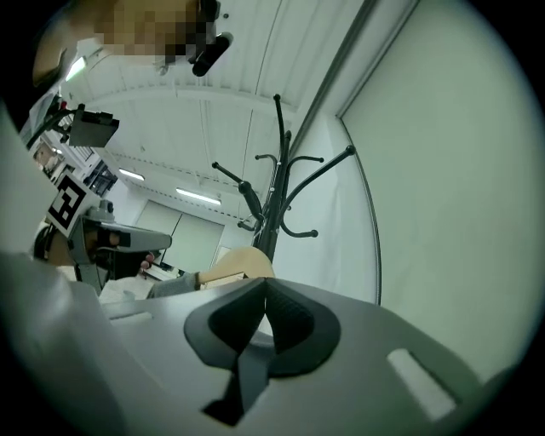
is the surface at (227, 120) more distant from the lens than the surface at (299, 128)
A. Yes
B. No
-> A
How much distance separates the camera from the surface at (166, 270)?
A. 3.38 meters
B. 1.61 meters
C. 7.12 meters
-> A
What is the depth value of the surface at (164, 196)?
A. 4.19 meters
B. 2.32 meters
-> A
Camera-to-surface at (378, 230) range?
A. 3.30 meters
B. 0.87 meters
C. 0.45 meters
D. 1.69 meters
-> C
If I'm looking through this camera, how far away is the surface at (218, 106)?
A. 0.61 meters
B. 5.95 meters
C. 2.79 meters
D. 1.30 meters
-> D
i need the depth for the surface at (207, 123)
A. 0.80 meters
B. 1.54 meters
-> B
Please estimate how far the surface at (207, 123) lies from the surface at (218, 106).
A. 0.59 meters
B. 0.36 meters
-> B
Give the 3D distance separating the surface at (164, 196) and the surface at (166, 270).
A. 4.52 meters
B. 2.81 meters
-> B
